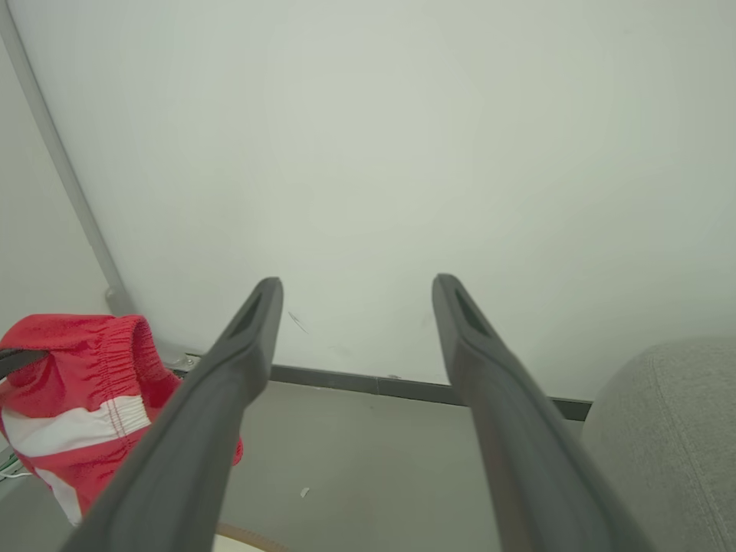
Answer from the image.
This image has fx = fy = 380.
distance from camera to the spot at pixel 726,259? Use m. Digits only. Answer: 0.481
How much larger is the depth of the spot at pixel 226,214 than that of the spot at pixel 672,367? Use m. Digits only. Answer: 0.335
How much more distant than the spot at pixel 726,521 is the spot at pixel 218,241? Use m. Digits only. Answer: 0.477
Could you tell me how far apart the spot at pixel 218,241 and the spot at pixel 636,320 really are? Use m. Digits only. Answer: 0.681
Could you estimate how far the spot at pixel 98,397 is from the camera? Use m. Digits only. Answer: 0.197
